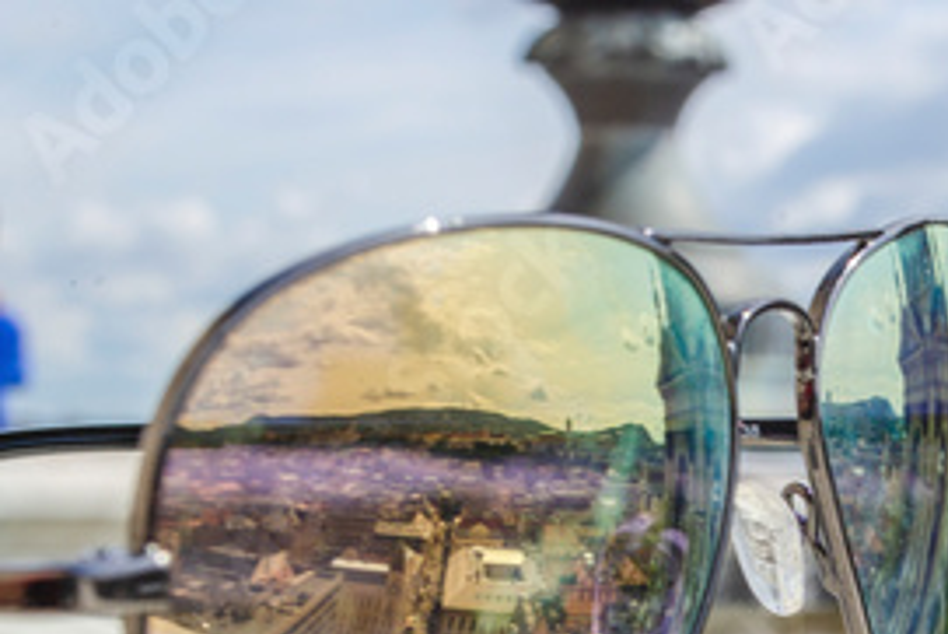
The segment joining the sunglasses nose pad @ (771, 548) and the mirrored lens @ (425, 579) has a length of 2.9 cm.
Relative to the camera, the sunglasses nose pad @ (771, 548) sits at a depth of 25.7 cm.
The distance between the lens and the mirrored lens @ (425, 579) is 25.1 cm.
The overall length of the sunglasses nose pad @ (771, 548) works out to 1.2 cm.
